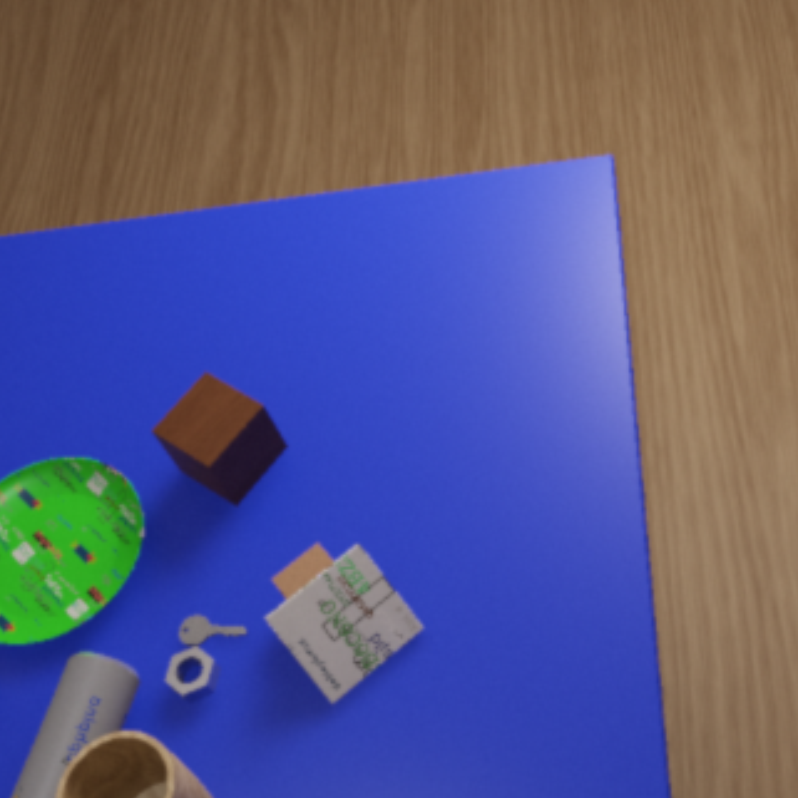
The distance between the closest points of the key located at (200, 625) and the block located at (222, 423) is 3.7 inches.
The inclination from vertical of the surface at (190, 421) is 90 deg.
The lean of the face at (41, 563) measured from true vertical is 90 deg.
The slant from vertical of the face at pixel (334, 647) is 51 deg.
